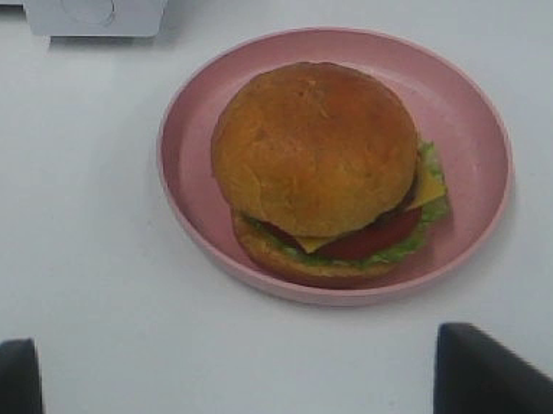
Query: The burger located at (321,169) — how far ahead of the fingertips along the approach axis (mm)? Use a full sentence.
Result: The fingertips would draw level with the burger located at (321,169) after a forward move of 217mm.
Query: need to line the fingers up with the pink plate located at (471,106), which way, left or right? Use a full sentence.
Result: The side of the gripper that the pink plate located at (471,106) is on is the right.
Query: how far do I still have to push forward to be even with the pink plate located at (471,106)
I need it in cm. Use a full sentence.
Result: The forward distance from the fingertips along the approach axis to the pink plate located at (471,106) is 33.6cm.
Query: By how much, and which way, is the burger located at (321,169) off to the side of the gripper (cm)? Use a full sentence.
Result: With respect to the gripper tips, the lateral displacement of the burger located at (321,169) is 4.9cm right.
